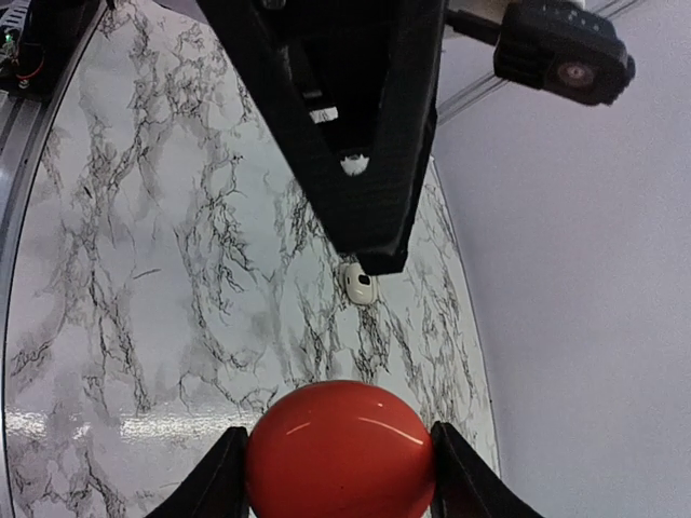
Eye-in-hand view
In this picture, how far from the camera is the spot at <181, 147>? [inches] 14.9 in
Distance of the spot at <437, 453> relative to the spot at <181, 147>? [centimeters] 39.3 cm
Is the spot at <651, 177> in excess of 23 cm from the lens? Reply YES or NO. YES
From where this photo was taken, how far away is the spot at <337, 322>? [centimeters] 44.1 cm
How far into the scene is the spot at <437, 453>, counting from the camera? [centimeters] 8.5 cm
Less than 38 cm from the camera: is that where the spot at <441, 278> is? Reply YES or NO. NO
